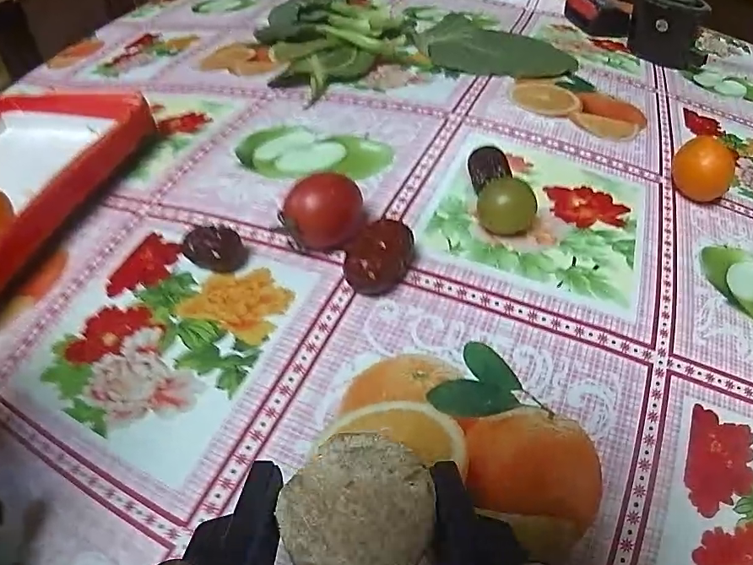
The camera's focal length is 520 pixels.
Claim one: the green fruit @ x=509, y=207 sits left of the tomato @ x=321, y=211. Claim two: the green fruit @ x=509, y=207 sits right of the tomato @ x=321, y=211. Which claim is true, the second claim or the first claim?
the second claim
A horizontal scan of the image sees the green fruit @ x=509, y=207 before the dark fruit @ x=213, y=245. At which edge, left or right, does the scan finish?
left
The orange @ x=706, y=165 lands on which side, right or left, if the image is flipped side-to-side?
left
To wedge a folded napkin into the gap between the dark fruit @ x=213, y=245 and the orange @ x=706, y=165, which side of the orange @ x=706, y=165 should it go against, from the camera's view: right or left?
left
